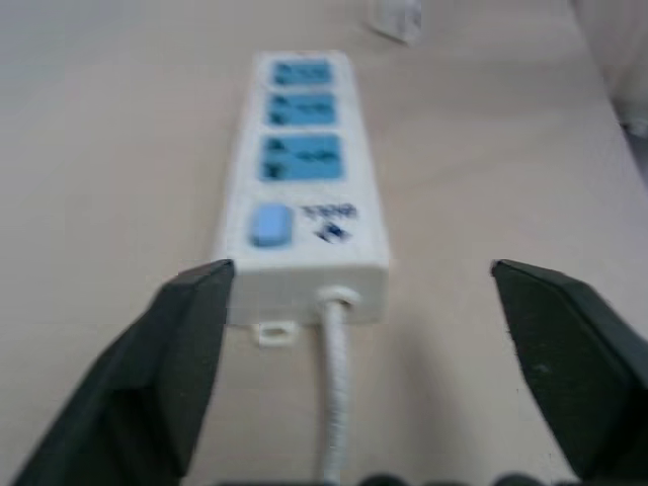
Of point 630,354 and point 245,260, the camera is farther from point 245,260.
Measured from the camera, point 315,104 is 19.0 cm away.
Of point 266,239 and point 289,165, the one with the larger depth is point 289,165.
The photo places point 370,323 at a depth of 14.8 cm.
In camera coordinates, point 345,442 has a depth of 12.0 cm.
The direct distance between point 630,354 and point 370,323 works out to 9.2 cm.
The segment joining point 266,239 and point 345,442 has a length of 6.7 cm.
